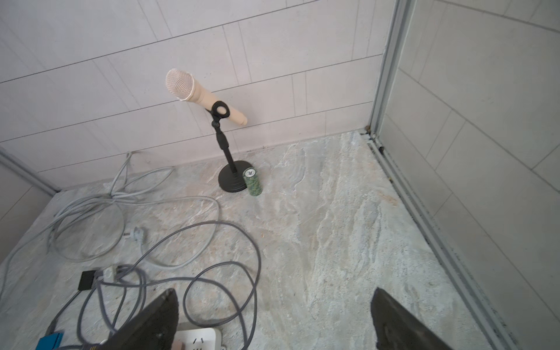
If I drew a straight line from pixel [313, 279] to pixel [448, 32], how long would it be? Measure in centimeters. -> 47
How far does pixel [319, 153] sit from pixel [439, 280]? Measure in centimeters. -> 38
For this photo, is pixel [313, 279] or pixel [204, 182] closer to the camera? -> pixel [313, 279]
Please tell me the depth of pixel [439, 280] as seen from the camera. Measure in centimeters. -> 35
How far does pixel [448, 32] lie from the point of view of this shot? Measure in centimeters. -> 34
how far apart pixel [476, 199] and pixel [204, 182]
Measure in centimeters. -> 62
